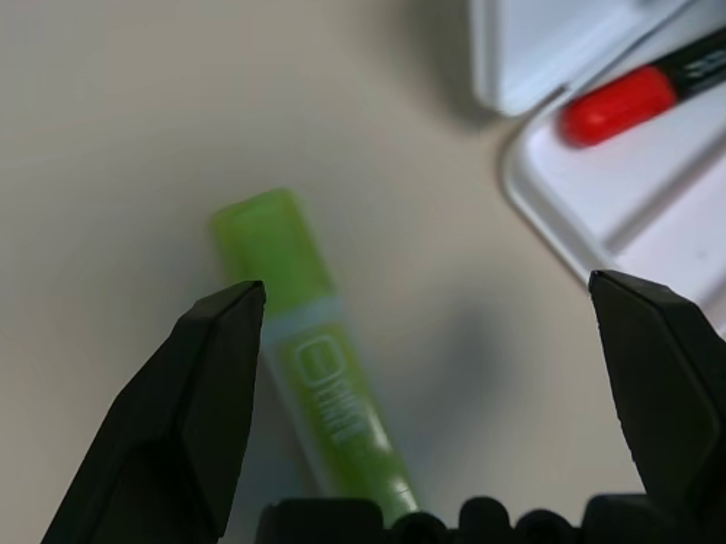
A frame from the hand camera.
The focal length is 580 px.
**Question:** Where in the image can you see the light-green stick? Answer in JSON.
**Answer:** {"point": [313, 361]}

